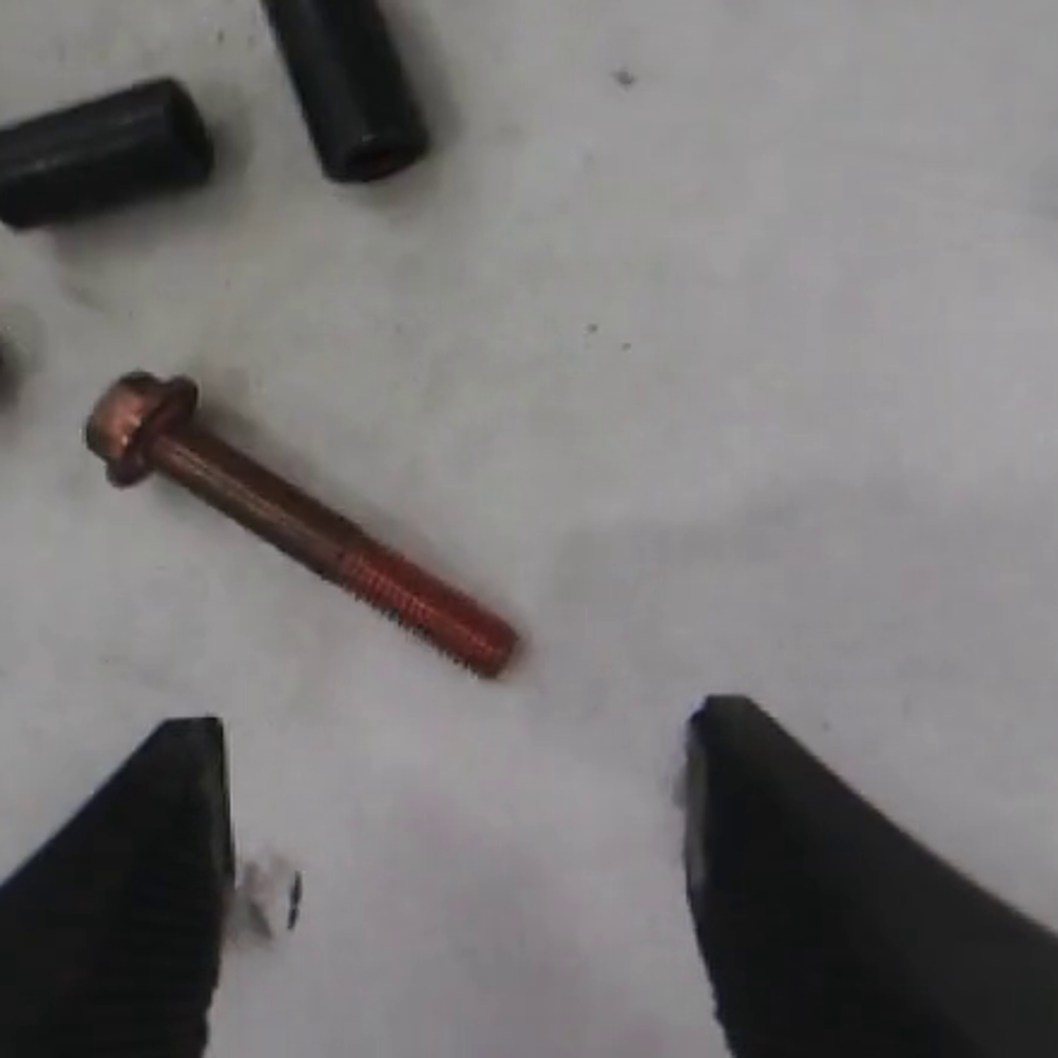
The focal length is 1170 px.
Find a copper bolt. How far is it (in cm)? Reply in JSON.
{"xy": [142, 428], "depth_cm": 17.5}
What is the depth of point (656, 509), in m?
0.174
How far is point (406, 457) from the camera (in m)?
0.180
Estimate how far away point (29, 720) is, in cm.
18.9
